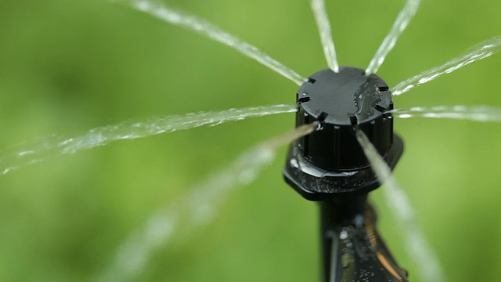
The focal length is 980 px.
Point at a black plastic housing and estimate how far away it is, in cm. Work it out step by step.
Location: (337, 135)
Edges: (319, 199), (362, 70)
Span in pixels = sqrt((362 - 319)^2 + (199 - 70)^2) = 136 px
Real span ≈ 2.1 cm
Depth = focal length * real span / span in pixels = 980 * 2.1 / 136 = 15.1 cm
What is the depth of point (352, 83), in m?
0.156
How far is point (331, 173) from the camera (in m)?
0.153
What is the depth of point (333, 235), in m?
0.171
